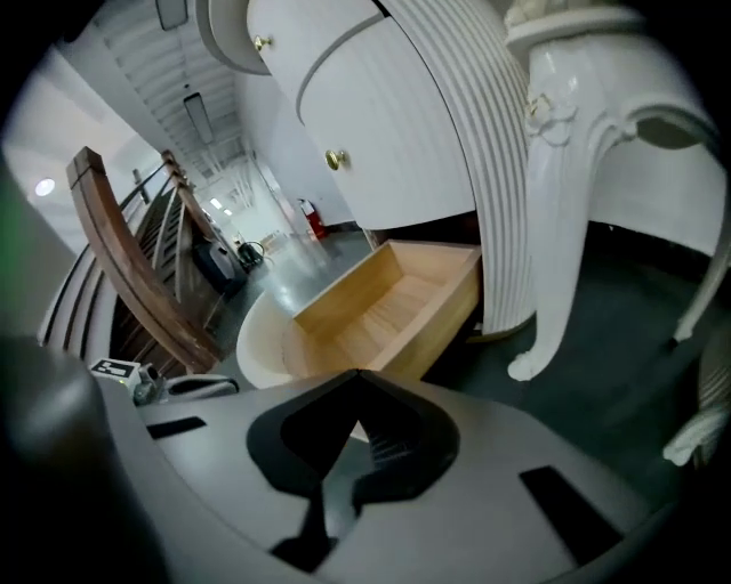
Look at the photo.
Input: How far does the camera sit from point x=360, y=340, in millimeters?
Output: 359 millimeters
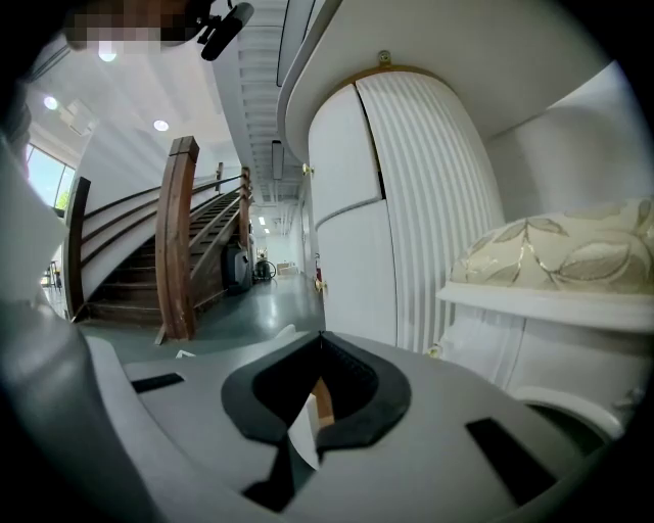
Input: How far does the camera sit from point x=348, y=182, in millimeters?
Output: 202 millimeters
